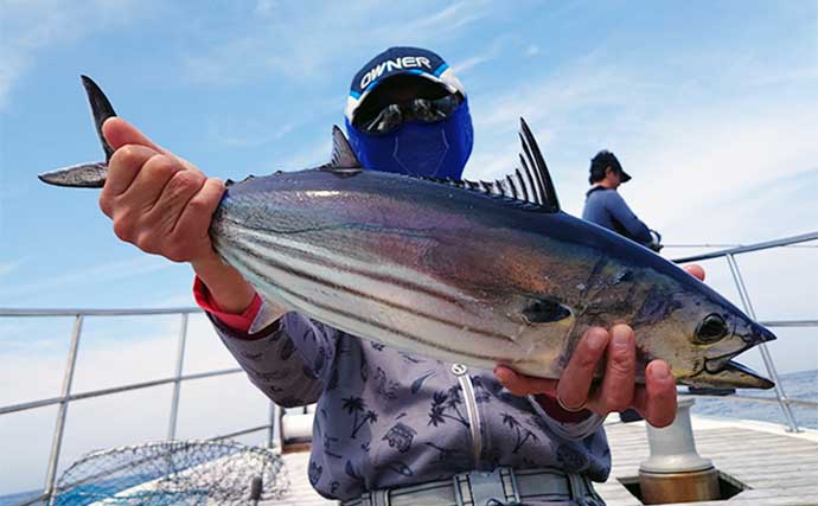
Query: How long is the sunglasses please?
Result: I'd guess 5.6 inches.
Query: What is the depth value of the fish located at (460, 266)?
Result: Estimated at 26.5 inches.
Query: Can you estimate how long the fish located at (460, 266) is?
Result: I'd put the fish located at (460, 266) at 25.3 inches.
